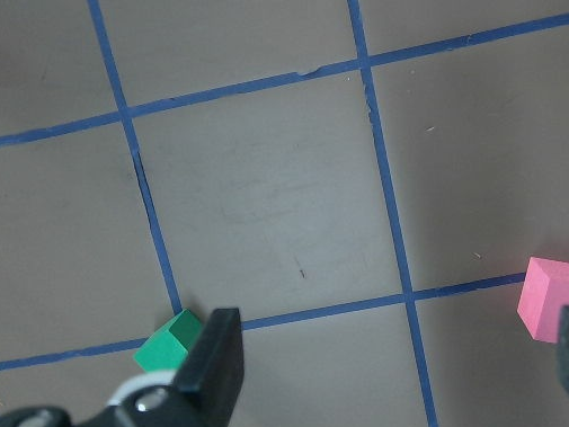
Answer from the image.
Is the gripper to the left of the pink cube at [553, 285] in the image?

yes

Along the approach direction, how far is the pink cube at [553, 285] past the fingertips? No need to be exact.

287 millimeters

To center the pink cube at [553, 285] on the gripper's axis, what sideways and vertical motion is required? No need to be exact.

right 149 millimeters; down 107 millimeters

